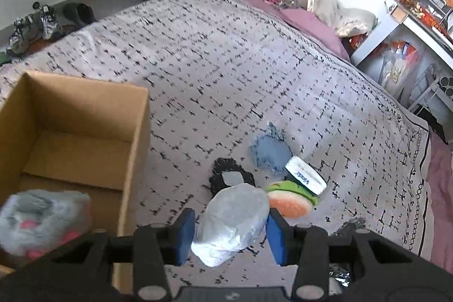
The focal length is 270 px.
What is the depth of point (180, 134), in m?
0.362
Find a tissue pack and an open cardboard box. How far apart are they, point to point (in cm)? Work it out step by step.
Tissue pack: at (307, 176), depth ≈ 29.8 cm
Open cardboard box: at (135, 144), depth ≈ 22.0 cm
Gap in the image plane ≈ 17.2 cm
Depth gap = 29.8 - 22.0 = 7.8 cm
Straight-line distance = √(gap in the image plane² + depth gap²) = √(17.2² + 7.8²) = 18.9 cm
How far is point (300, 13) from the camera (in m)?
0.747
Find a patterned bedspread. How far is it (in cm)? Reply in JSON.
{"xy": [234, 71], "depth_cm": 48.1}
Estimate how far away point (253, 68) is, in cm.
50.9
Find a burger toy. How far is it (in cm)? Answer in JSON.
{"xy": [290, 200], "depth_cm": 29.6}
